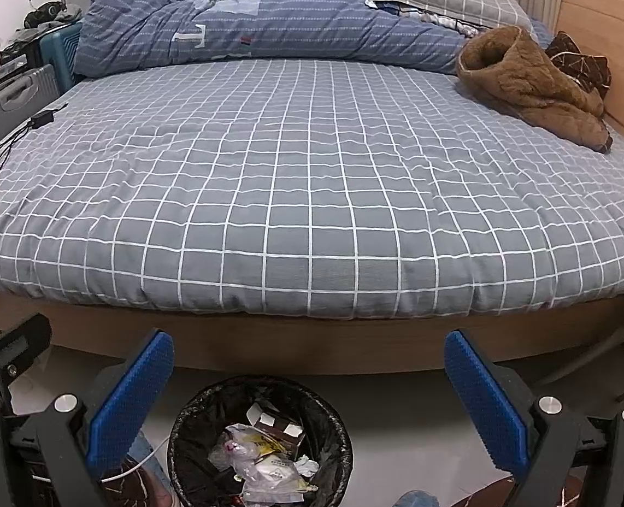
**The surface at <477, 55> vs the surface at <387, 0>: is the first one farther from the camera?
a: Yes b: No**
b

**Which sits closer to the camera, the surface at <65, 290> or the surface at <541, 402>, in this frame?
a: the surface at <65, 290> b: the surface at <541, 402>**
b

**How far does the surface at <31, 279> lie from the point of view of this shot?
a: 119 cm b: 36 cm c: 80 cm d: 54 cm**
b

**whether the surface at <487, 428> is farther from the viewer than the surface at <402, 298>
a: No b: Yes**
a

